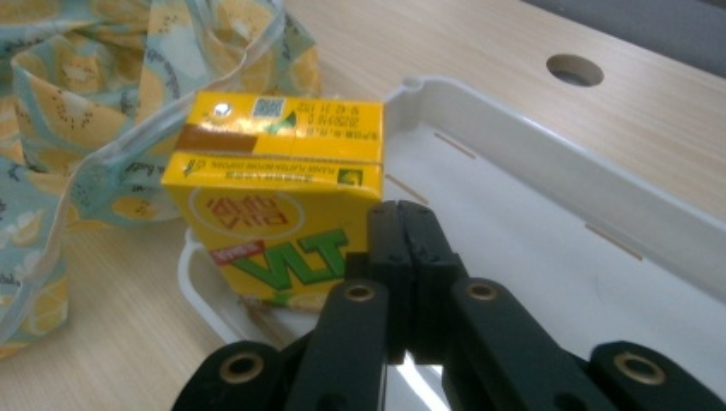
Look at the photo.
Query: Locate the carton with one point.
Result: (274, 197)
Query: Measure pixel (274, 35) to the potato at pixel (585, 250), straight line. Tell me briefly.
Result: I'd need a view that shows the potato, and this one doesn't.
